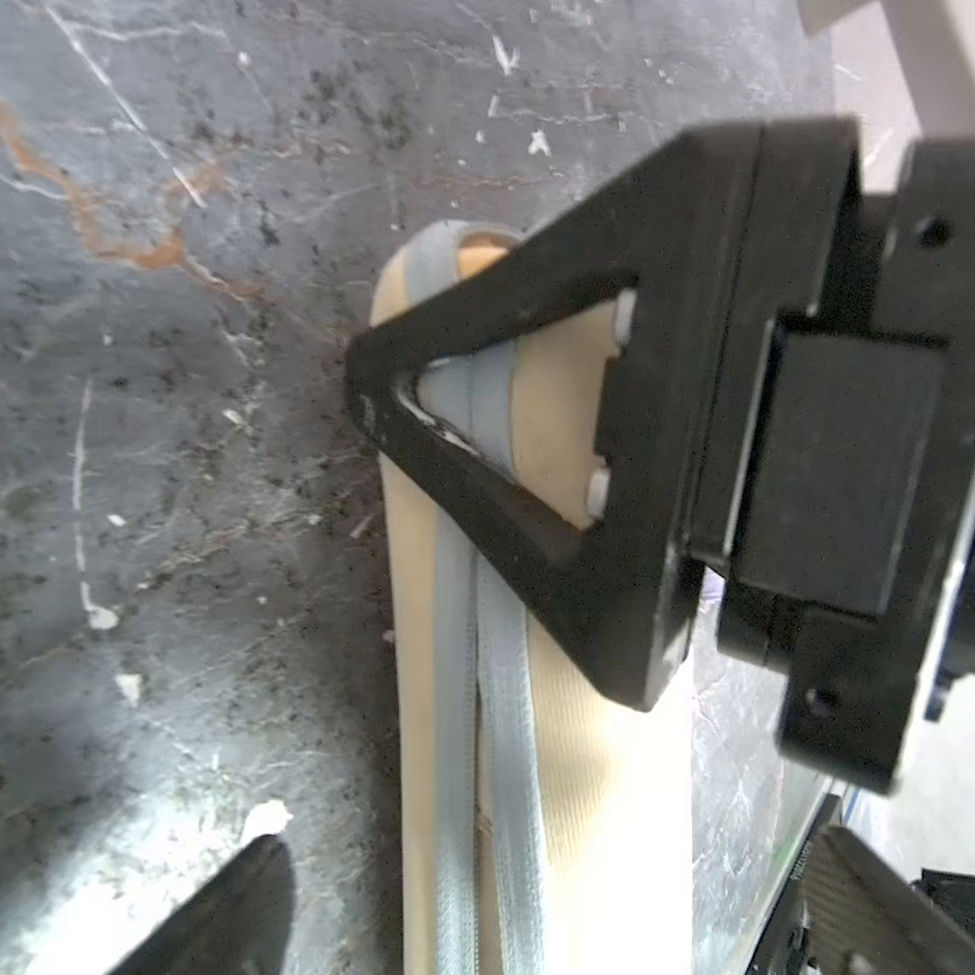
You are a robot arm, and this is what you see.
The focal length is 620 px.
1. How far the fingers are from the zip edging near <499, 665>?
3 cm
